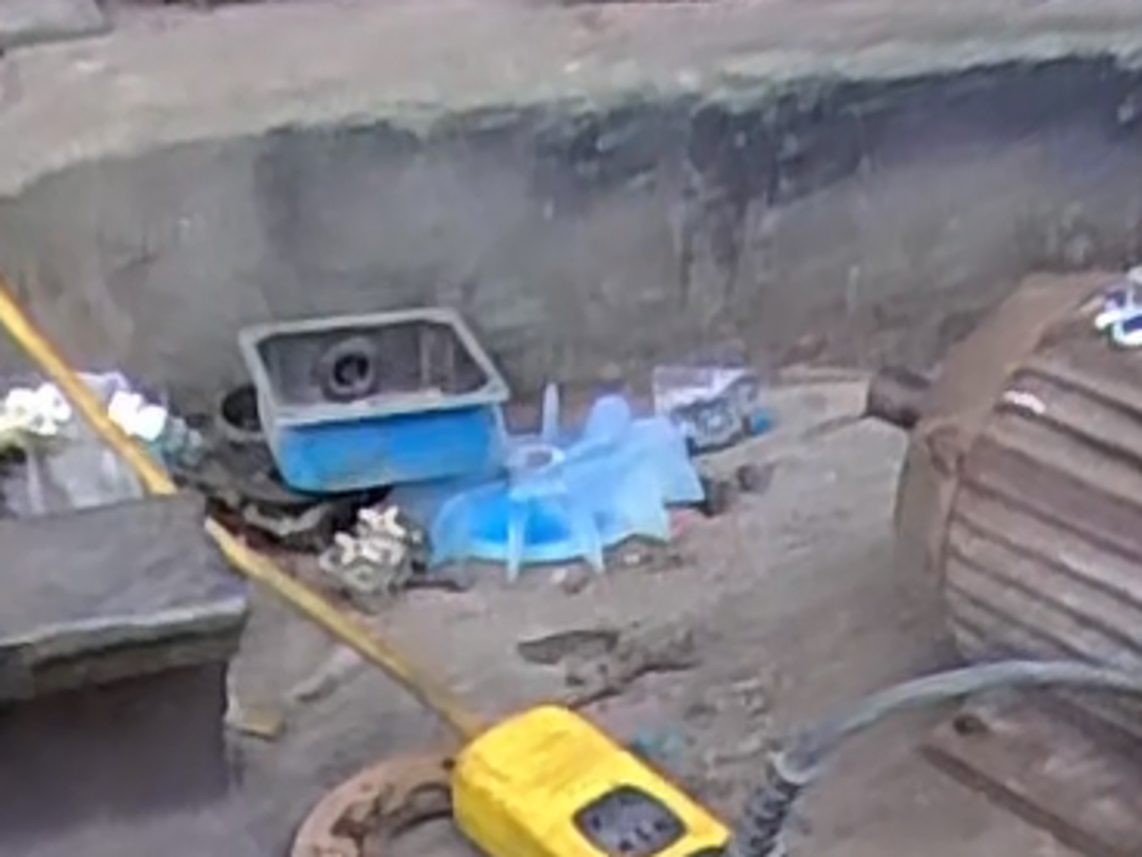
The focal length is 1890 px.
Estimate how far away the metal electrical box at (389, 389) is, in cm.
86.5
